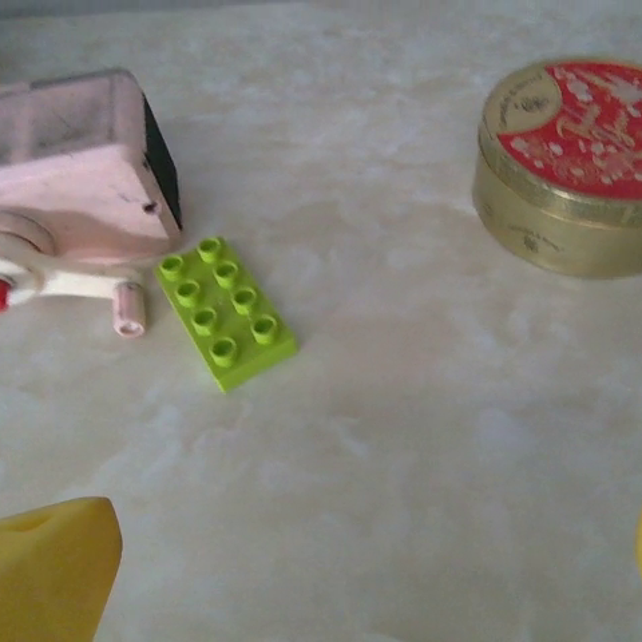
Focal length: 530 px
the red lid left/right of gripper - right
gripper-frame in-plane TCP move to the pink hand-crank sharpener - left: 10.9 cm, then up: 4.1 cm
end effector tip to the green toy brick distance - 12.4 cm
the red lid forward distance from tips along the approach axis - 13.1 cm
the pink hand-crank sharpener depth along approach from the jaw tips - 11.7 cm
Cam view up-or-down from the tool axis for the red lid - up
